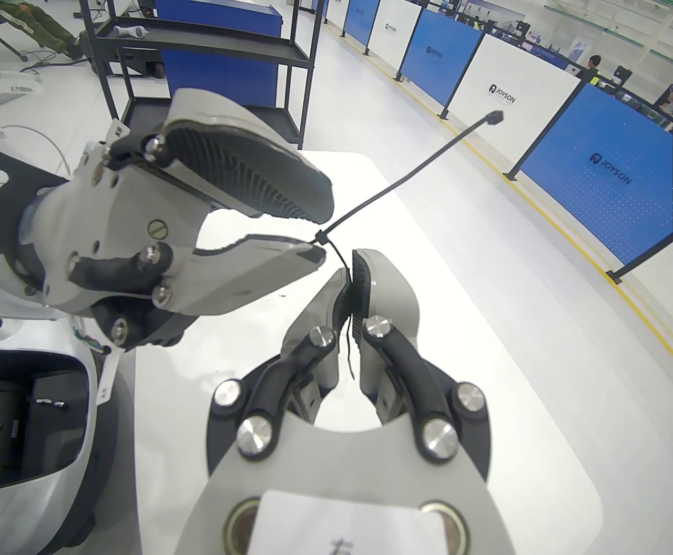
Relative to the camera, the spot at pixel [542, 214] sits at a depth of nine feet.
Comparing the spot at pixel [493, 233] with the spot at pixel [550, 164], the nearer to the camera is the spot at pixel [493, 233].
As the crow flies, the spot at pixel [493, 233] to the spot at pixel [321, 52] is thirteen feet.
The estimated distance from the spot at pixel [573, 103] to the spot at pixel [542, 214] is three feet.
